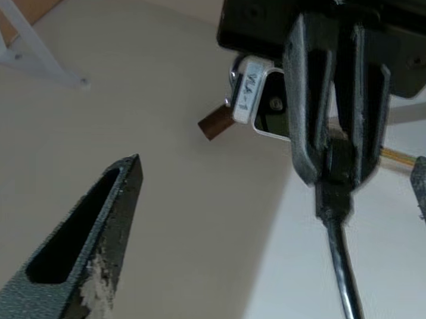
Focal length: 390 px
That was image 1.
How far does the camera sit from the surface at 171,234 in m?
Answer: The depth is 0.509m.
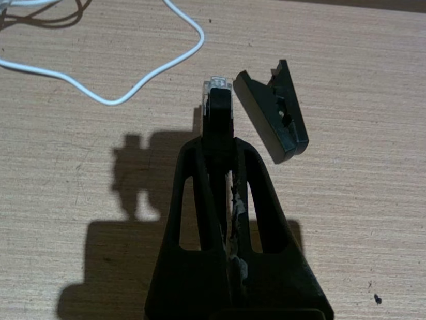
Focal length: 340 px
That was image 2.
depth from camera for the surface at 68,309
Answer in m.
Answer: Depth: 0.155m.
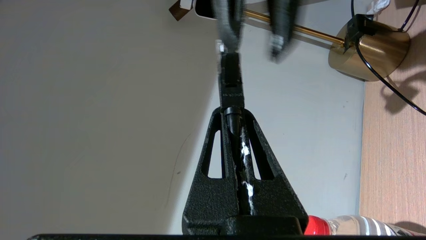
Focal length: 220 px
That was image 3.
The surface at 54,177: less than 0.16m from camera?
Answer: No.
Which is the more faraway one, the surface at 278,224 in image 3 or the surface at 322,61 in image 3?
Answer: The surface at 322,61 in image 3 is deeper.
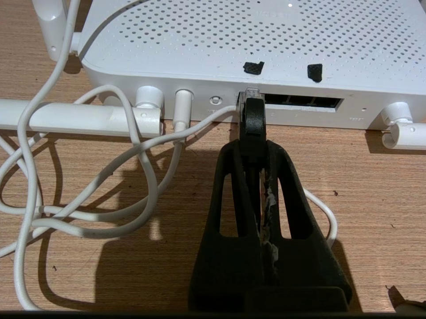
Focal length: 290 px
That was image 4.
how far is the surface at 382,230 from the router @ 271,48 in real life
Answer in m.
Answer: It comes to 0.106m.
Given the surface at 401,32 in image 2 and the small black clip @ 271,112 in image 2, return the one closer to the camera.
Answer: I'd say the small black clip @ 271,112 in image 2.
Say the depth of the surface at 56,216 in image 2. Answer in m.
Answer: The surface at 56,216 in image 2 sits about 0.171m away.
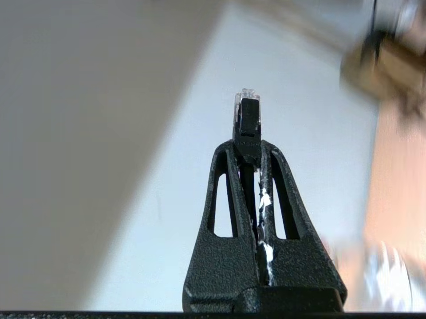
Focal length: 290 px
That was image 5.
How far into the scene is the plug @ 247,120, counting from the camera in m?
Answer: 0.118m from the camera.
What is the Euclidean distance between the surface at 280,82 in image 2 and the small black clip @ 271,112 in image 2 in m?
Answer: Straight line: 0.020m.
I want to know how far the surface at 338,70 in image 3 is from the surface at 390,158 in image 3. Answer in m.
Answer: I get 0.229m.
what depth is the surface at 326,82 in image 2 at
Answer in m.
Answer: It's roughly 0.222m from the lens.
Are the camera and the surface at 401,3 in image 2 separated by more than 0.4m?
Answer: No.
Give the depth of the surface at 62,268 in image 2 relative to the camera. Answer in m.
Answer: Roughly 0.162m.
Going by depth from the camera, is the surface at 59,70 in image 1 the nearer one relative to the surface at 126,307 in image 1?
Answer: No.
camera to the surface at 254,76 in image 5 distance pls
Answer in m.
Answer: Around 0.528m.
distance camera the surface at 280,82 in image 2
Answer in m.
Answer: It's about 0.192m away.
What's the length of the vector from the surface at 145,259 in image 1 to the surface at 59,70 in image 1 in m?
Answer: It comes to 0.350m.
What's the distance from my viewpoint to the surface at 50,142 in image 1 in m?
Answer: I'd estimate 0.580m.
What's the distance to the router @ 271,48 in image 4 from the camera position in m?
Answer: 0.143m or so.
